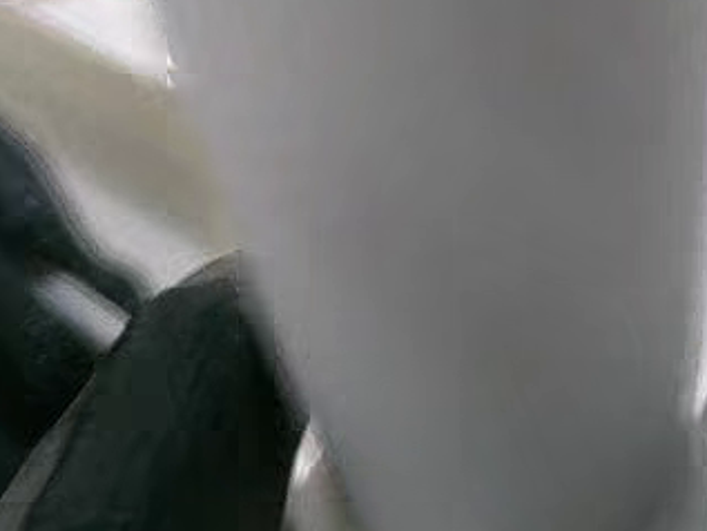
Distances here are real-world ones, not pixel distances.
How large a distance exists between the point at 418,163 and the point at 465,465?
30 mm

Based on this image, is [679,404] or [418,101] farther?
[679,404]

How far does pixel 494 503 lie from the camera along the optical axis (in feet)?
0.257

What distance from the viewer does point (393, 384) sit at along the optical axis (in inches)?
2.75

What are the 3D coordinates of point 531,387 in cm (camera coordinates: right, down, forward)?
(1.4, 0.9, 7.0)

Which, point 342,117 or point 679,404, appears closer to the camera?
point 342,117

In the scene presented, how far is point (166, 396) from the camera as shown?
0.228 ft

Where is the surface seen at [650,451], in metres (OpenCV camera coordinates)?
(0.027, 0.016, 0.082)

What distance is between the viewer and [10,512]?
0.067 m

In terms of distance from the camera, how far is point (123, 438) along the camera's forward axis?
67mm

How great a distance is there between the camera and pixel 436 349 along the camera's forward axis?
6.6 centimetres

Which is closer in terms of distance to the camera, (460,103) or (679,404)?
(460,103)

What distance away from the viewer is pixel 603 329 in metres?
0.069

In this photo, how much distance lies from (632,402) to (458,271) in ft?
0.084

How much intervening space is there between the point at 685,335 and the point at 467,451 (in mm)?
22

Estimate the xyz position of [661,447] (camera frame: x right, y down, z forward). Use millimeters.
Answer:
(28, 16, 82)

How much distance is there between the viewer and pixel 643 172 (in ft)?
0.197

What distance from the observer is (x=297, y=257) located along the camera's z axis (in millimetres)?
64

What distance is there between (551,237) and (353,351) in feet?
0.057
